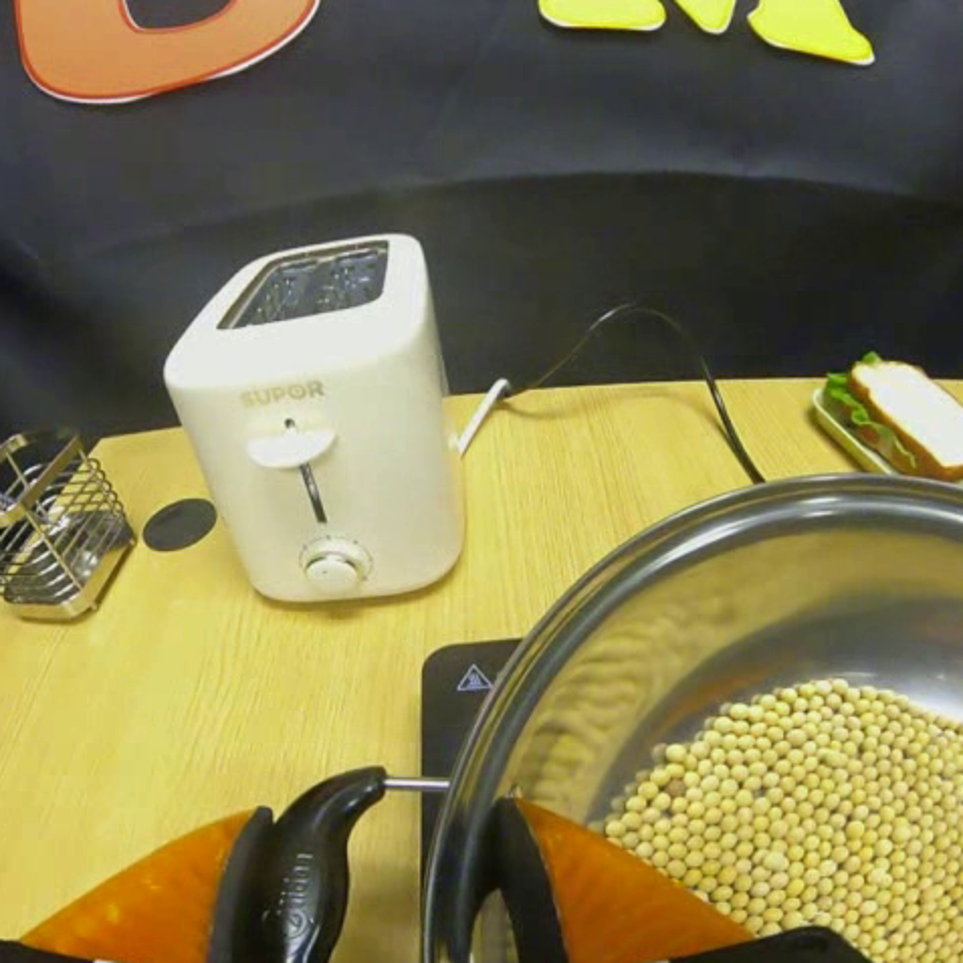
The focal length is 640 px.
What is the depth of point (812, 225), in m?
0.42
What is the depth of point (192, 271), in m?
0.46
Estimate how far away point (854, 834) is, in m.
0.15
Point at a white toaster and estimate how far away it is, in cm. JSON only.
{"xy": [305, 364], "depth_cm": 22.6}
